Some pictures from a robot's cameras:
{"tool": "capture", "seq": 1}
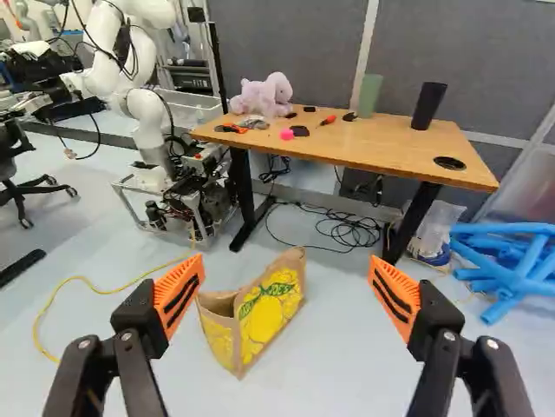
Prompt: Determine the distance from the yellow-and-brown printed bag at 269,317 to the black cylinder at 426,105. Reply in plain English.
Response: distance from the yellow-and-brown printed bag at 269,317 to the black cylinder at 426,105 is roughly 107.3cm

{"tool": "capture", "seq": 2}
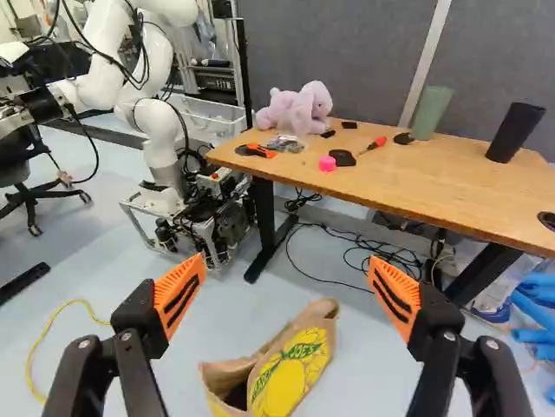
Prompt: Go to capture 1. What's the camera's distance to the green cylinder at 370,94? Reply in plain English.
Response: The green cylinder at 370,94 appears at a camera distance of 91.8cm.

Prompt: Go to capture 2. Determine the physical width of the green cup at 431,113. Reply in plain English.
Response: In reality, the green cup at 431,113 is 9.1cm wide.

